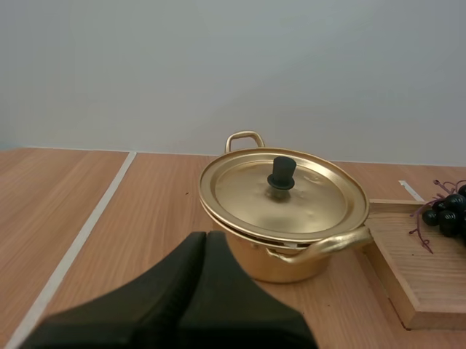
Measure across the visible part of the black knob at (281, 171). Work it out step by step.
Real size ≈ 3.2 cm
Opposite edges: (280, 189), (283, 156)
Apparent size = sqrt((283 - 280)^2 + (189 - 156)^2) = 33 px
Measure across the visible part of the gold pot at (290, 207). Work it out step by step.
Real size ≈ 18.6 cm
Opposite edges: (241, 132), (326, 266)
Apparent size = sqrt((326 - 241)^2 + (266 - 132)^2) = 159 px
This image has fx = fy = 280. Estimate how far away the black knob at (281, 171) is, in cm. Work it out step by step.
Distance from the camera = focal length * real size / apparent size = 280 * 3.2 / 33 = 27.2 cm
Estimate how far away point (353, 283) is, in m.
0.279
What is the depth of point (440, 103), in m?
0.457
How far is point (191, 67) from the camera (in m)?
0.417
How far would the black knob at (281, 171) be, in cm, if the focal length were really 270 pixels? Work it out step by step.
Distance from the camera = focal length * real size / apparent size = 270 * 3.2 / 33 = 26.2 cm
